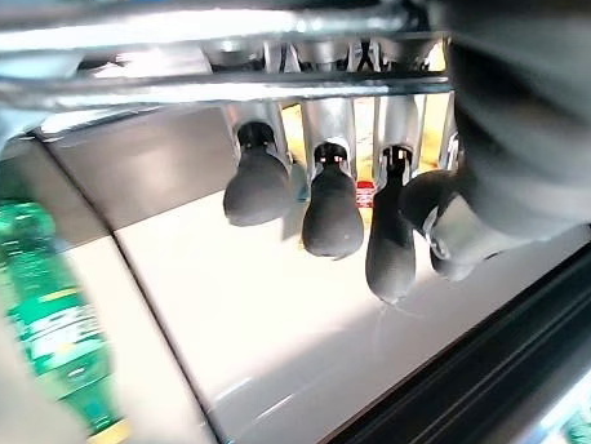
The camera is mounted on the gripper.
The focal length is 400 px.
Q: Give me the range from the camera to point (x=252, y=18). Report lengths in inches.
A: 2.8 inches
Q: Report the depth value at point (x=143, y=78). Report lengths in inches.
A: 4.2 inches
Q: Can you tell how far point (x=409, y=120) is from the camera? Report lengths in inches.
A: 5.0 inches
